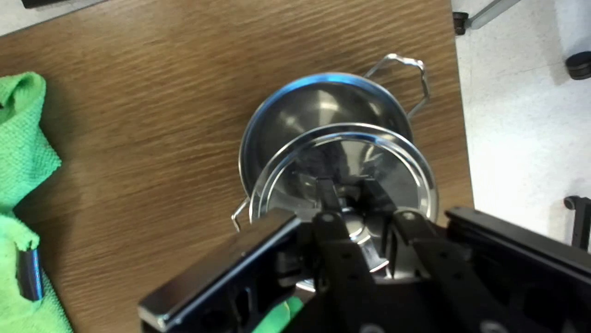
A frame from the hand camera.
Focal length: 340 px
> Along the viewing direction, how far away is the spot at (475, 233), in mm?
Approx. 115 mm
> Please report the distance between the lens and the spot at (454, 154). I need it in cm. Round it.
Approx. 23 cm
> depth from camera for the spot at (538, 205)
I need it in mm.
Approx. 1020 mm
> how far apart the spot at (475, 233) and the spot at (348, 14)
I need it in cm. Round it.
Approx. 14 cm
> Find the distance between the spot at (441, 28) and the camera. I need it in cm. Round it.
Approx. 20 cm
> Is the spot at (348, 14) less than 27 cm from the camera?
Yes
